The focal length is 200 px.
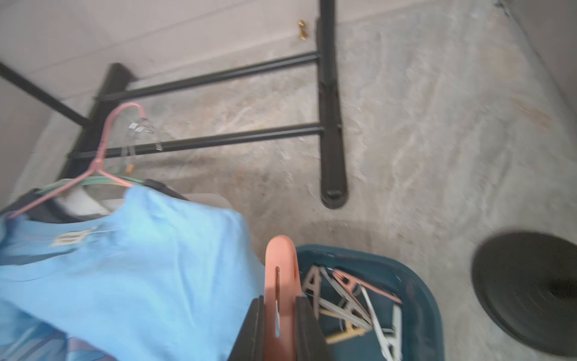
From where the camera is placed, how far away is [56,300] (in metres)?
0.195

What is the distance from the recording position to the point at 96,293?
0.189 meters

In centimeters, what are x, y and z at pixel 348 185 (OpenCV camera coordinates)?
(10.6, -0.8, 31.1)

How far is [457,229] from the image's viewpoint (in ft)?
0.837

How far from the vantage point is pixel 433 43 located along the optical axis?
1.206 feet

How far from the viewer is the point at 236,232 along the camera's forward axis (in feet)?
0.583

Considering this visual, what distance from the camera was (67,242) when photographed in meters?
0.232

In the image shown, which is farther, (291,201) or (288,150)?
(288,150)

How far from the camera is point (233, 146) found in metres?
0.394

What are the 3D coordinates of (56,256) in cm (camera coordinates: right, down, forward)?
(-25.6, 6.9, 23.2)

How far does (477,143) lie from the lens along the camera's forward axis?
288 millimetres

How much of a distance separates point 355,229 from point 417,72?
0.286 metres

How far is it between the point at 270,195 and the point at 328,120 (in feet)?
0.475

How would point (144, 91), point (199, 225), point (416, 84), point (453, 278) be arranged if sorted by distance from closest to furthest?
point (199, 225), point (453, 278), point (416, 84), point (144, 91)

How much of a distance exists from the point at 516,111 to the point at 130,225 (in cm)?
52.6

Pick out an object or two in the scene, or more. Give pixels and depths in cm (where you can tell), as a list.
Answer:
- coral pink plastic clothespin (279, 259): 11.7 cm
- teal tray (358, 254)

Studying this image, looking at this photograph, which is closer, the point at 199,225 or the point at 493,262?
the point at 199,225

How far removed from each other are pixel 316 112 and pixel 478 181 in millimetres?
256
